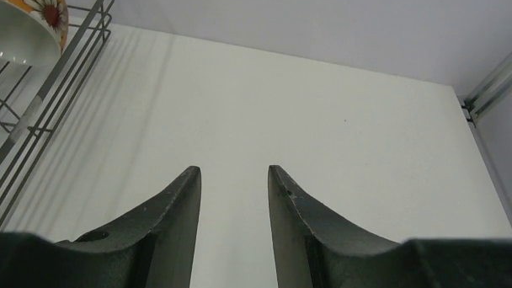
Prompt: Facing the same way as the lens, would the rack at (15, 99) be off to your right or left?
Response: left

Prompt: Of the right or left border of the picture, which does the red flower-patterned cup sit nearer to?
Response: left

